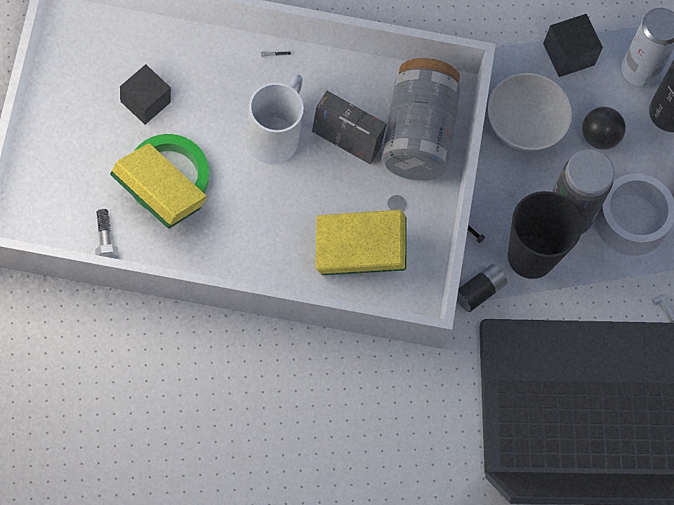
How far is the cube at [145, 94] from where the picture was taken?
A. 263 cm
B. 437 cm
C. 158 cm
A

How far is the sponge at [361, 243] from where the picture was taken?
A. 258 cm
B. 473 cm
A

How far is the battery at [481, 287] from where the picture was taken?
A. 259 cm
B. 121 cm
A

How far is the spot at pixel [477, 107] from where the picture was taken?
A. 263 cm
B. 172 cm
A

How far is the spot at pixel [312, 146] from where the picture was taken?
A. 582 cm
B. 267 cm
B

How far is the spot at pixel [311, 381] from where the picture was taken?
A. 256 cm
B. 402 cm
A

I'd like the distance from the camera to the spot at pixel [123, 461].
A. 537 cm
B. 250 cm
B

